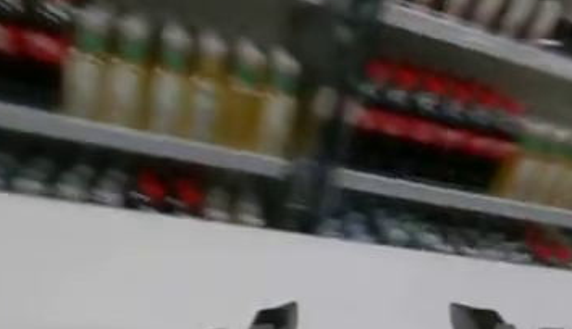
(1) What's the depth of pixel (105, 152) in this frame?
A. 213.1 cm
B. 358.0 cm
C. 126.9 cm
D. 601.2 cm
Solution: C
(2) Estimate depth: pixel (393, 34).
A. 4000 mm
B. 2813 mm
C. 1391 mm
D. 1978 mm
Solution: C
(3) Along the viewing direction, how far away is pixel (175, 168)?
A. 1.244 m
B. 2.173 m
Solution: A
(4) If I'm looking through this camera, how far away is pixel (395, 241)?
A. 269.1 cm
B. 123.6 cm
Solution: B
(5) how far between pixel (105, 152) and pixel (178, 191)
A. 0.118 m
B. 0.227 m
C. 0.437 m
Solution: B
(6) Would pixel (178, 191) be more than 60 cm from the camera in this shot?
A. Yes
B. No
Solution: A
